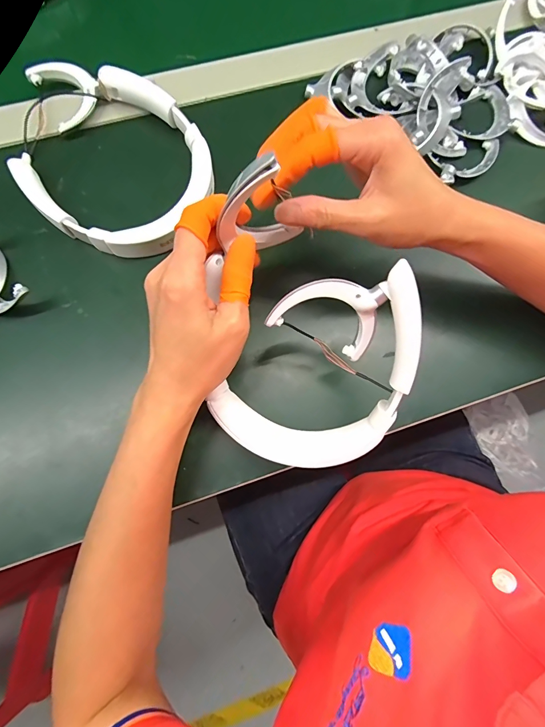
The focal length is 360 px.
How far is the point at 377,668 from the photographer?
18.4 cm

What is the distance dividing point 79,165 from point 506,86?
422 mm

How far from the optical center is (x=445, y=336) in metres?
0.327

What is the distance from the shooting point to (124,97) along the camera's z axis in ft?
1.066

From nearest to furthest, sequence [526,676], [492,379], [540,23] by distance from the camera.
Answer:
[526,676] < [492,379] < [540,23]

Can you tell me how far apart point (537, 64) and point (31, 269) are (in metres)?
0.519

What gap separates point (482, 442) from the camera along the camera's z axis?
2.862 ft

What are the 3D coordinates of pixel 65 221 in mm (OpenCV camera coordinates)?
(-167, -115, 292)

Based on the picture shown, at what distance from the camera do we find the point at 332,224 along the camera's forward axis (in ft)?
0.709

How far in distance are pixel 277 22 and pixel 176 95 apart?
225 mm

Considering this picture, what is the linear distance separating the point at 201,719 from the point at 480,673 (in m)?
1.013

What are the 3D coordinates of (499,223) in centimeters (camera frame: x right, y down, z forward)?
(14.9, -9.1, 23.4)

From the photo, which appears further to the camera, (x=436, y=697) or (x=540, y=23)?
(x=540, y=23)

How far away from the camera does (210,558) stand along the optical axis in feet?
3.207

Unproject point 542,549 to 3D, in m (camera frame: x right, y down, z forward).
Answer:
(0.154, 0.106, 0.205)

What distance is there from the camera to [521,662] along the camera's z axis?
163mm

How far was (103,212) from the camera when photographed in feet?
1.065

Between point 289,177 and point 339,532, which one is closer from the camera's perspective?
point 289,177

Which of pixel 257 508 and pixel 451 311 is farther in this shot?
pixel 257 508

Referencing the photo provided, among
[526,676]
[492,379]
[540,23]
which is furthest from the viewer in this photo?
[540,23]

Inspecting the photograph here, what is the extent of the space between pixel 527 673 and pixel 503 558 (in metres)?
0.061

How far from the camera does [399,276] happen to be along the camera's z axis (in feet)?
0.681

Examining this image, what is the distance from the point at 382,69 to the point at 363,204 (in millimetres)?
249
